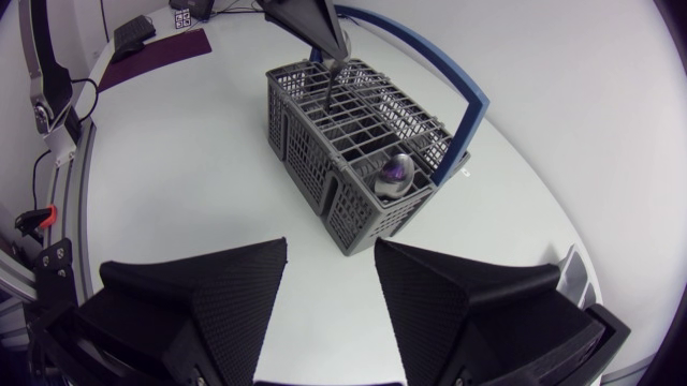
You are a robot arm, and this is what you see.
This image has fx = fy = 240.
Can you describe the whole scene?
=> A gray slotted basket holding some shiny metal utensils stands on a white table next to a plain pale wall. Two black gripper fingers reach in from the bottom of the view, and another dark arm-like object reaches down to the basket from above. A dark keyboard and a dark red mat are at the far end of the table.
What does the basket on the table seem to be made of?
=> It seems to be made of plastic.
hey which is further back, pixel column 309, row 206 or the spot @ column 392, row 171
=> pixel column 309, row 206
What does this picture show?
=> It shows a gray cutlery basket with a blue handle on a white table, seen from between two black gripper fingers.
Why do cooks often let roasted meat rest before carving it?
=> Resting helps the meat hold on to its juices when it is cut.
